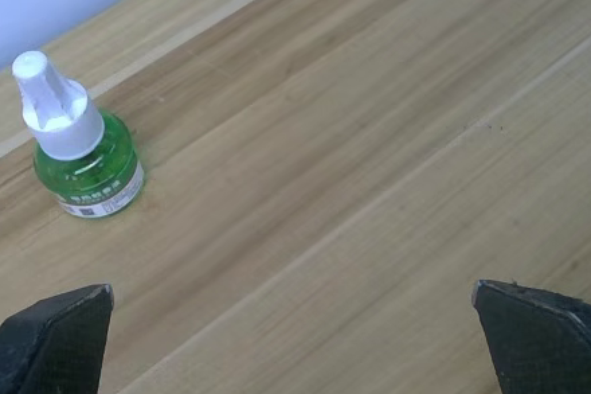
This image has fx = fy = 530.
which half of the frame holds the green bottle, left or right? left
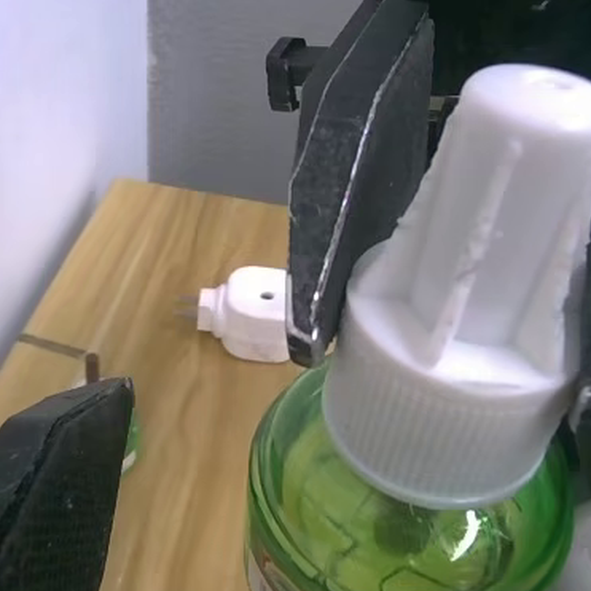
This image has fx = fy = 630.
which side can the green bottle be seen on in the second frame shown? right
